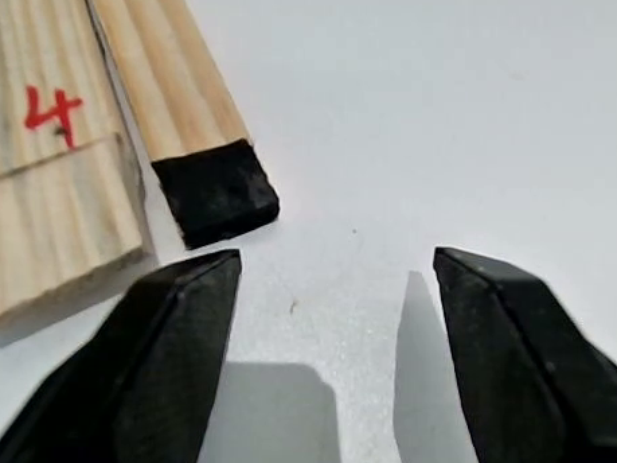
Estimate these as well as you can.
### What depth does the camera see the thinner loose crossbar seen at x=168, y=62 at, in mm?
136mm

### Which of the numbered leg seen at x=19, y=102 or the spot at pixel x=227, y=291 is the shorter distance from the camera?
the spot at pixel x=227, y=291

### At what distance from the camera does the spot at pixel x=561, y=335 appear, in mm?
59mm

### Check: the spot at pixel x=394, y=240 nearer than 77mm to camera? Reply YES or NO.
NO

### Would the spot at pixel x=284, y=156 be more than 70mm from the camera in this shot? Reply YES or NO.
YES

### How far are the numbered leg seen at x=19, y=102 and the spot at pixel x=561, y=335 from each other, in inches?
5.7in

